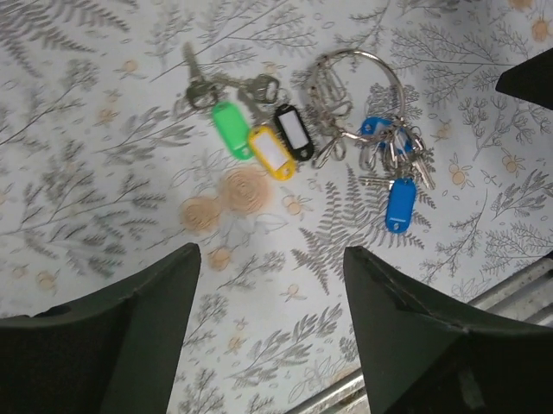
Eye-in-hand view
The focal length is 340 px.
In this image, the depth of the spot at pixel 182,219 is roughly 26.1 cm.
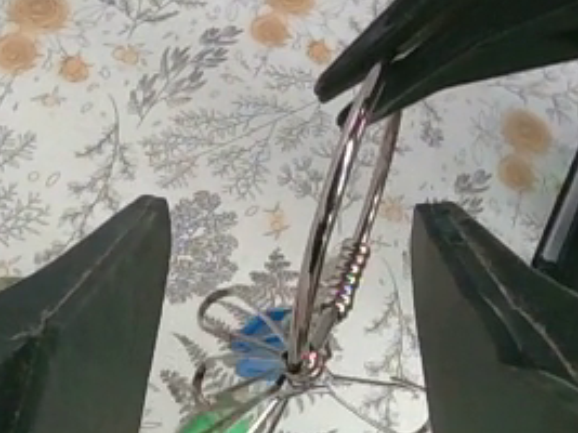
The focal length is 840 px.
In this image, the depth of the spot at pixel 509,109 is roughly 62.1 cm.
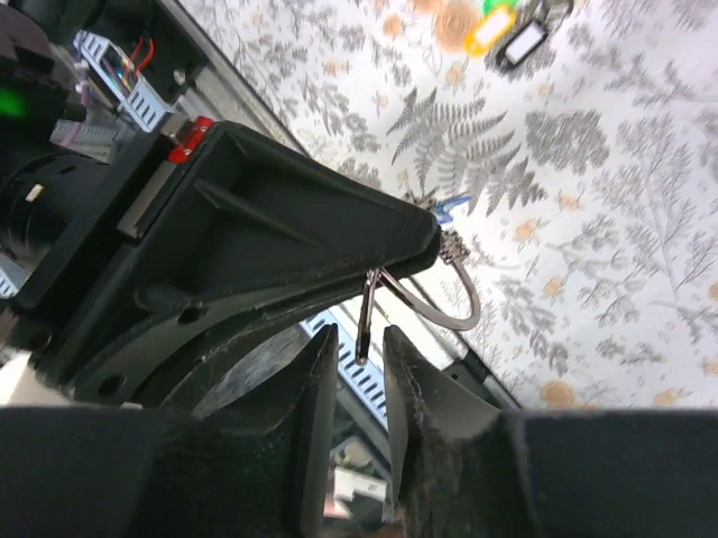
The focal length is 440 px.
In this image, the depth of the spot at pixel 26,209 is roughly 16.2 cm.
